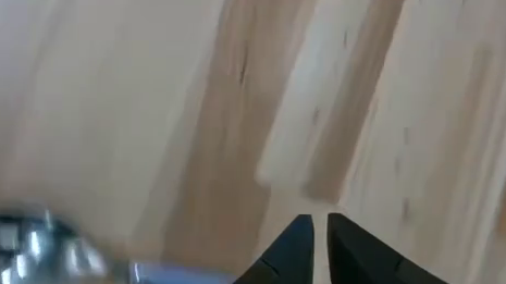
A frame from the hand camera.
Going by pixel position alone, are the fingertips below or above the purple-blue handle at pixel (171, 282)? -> above
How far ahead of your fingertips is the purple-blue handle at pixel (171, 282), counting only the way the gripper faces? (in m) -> 0.039 m
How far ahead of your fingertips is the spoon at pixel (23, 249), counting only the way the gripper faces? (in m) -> 0.035 m
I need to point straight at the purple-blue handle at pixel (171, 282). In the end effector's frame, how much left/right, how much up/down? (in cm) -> 6.6 cm to the left and 5.0 cm down
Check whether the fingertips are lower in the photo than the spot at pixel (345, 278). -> no
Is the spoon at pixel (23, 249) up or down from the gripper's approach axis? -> down
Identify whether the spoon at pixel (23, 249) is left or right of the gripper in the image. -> left
